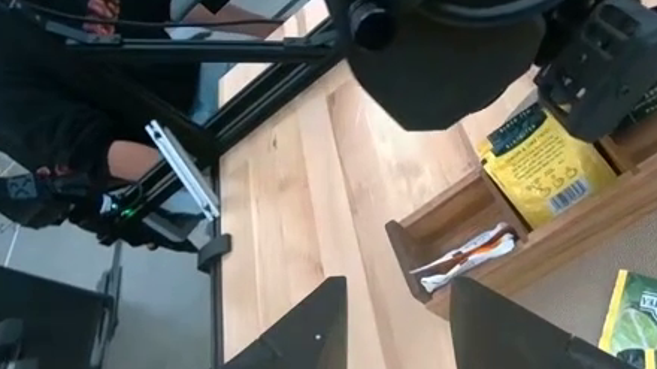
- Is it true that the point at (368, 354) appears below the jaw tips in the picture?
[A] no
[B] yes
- B
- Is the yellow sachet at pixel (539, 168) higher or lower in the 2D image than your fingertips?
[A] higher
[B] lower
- A
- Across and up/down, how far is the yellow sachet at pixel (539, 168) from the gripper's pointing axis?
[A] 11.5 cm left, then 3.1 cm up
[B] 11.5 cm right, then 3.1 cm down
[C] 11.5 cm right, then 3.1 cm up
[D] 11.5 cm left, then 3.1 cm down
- B
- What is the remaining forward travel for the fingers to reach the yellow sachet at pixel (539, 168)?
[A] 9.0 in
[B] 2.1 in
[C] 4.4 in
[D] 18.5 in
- A
